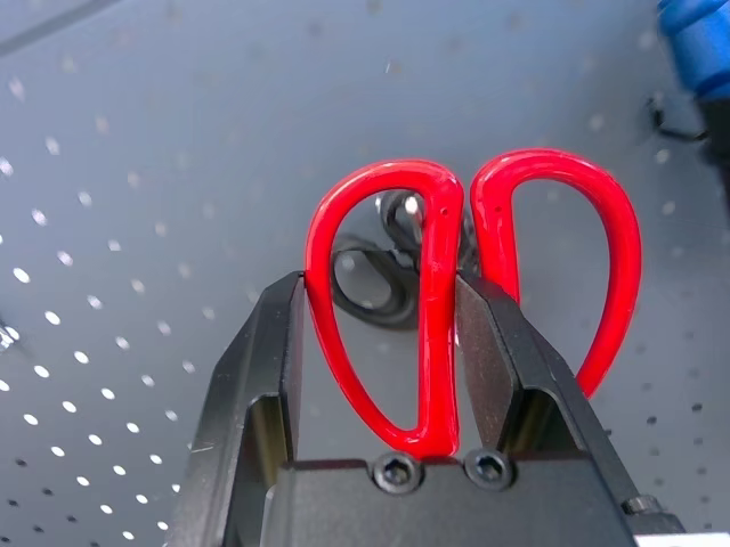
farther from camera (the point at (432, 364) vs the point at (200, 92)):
The point at (200, 92).
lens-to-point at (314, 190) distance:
20.8 centimetres.
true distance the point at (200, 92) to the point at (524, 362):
17.5 centimetres.
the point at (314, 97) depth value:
19.2 centimetres.
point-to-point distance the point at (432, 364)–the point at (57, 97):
19.5 centimetres.
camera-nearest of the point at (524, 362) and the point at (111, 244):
The point at (524, 362).
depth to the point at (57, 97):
19.5 centimetres.
